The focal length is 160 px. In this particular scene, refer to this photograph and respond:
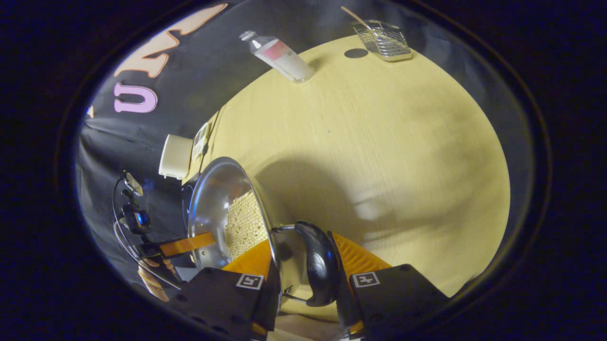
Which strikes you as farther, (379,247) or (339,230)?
(339,230)

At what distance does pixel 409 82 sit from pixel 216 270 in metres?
0.349

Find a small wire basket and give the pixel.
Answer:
(384, 40)

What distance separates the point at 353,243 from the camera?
115mm

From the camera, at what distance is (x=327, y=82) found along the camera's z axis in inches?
9.97

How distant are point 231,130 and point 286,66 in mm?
285

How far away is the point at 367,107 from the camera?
20.3cm

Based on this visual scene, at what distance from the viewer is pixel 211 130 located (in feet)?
1.764

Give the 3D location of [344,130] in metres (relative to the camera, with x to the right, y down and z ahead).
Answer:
(0.063, -0.076, 0.219)

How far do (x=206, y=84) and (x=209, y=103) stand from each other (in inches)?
5.12

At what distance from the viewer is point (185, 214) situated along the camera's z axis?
18.43 inches

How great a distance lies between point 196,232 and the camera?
250mm

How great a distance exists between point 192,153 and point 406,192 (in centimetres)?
82.6

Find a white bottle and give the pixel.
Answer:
(284, 57)

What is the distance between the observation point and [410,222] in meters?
0.147

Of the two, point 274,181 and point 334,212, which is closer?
point 334,212

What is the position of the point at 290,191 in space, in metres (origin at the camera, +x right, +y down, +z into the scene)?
(-0.022, 0.032, 0.254)

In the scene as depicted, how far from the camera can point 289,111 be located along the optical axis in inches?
11.59

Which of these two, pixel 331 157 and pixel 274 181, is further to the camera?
pixel 274 181
